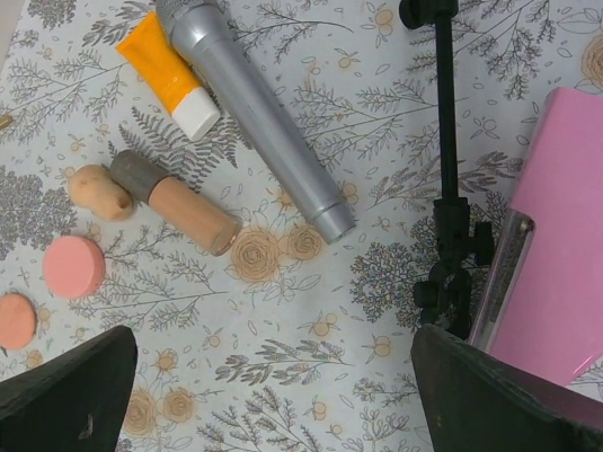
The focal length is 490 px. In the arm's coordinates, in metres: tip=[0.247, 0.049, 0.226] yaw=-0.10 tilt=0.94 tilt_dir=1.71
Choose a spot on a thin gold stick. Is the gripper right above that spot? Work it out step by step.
Thin gold stick: at (3, 121)
Where the gripper would land: (369, 304)
Offset right in the image ≈ -0.341 m
Offset up in the image ≈ 0.173 m
Image right, in the arm's axes = (cos(yaw), sin(yaw)) = (cos(-0.10), sin(-0.10)) = (0.995, -0.100)
Image up, in the arm's axes = (-sin(yaw), cos(yaw)) = (0.100, 0.995)
Move = offset right × image right + offset up × image up = -0.341 × (0.995, -0.100) + 0.173 × (0.100, 0.995) = (-0.322, 0.206) m
New position = tip + move = (0.247, 0.049) + (-0.322, 0.206) = (-0.075, 0.255) m
Distance to move = √((-0.322)² + 0.206²) = 0.382 m
Lined up (within 0.02 m)? 0.382 ≥ 0.02, so no
